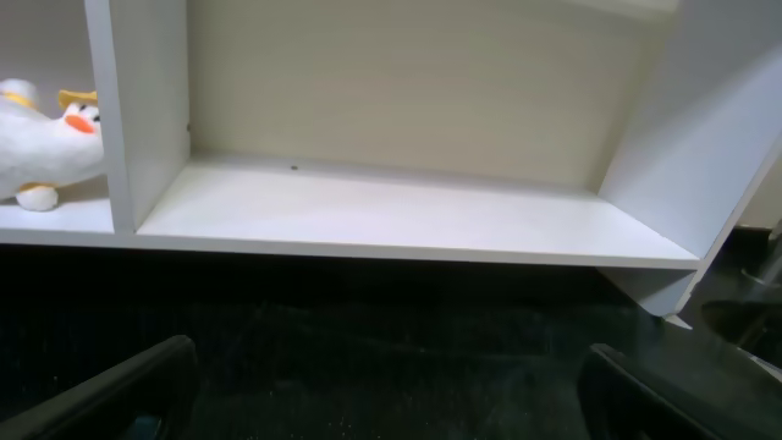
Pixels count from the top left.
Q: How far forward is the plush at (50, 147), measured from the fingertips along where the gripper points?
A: 202 mm
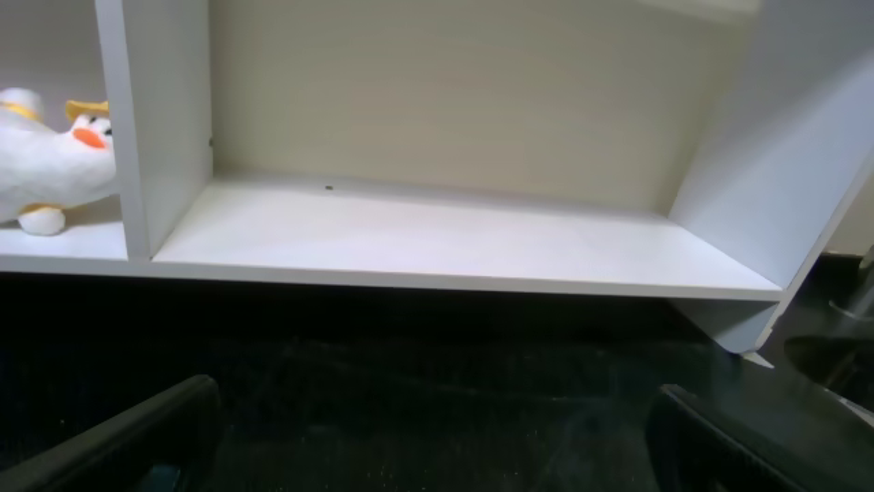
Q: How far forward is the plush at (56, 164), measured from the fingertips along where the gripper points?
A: 202 mm
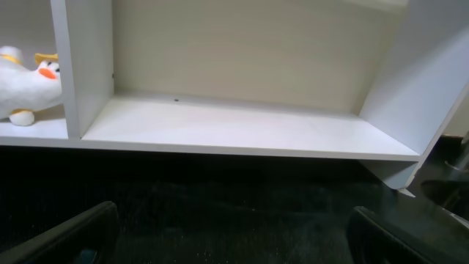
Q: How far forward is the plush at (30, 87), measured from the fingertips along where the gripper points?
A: 202 mm
